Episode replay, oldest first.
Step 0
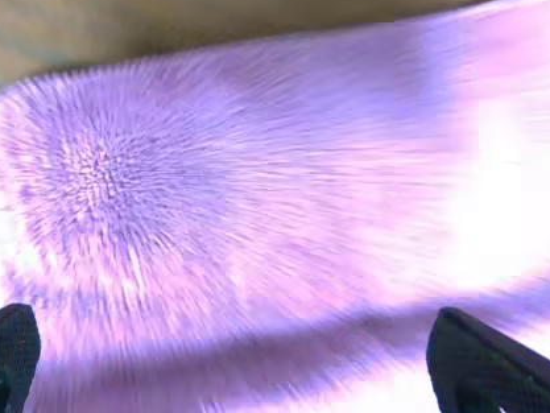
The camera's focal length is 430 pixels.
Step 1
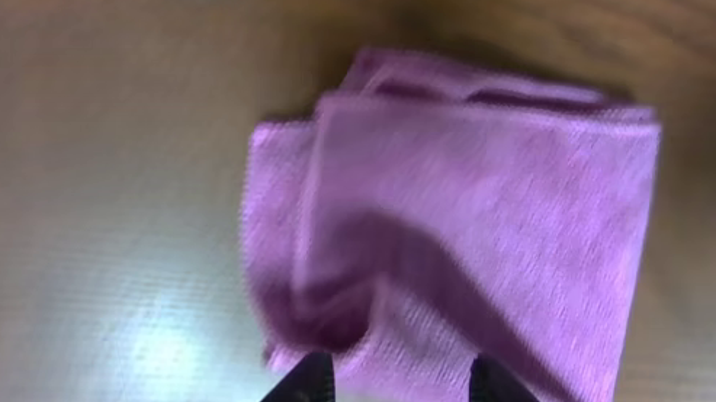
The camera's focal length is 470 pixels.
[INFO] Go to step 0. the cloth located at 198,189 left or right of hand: left
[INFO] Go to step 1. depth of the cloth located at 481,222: 8 inches
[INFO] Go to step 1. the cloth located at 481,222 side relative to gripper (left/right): right
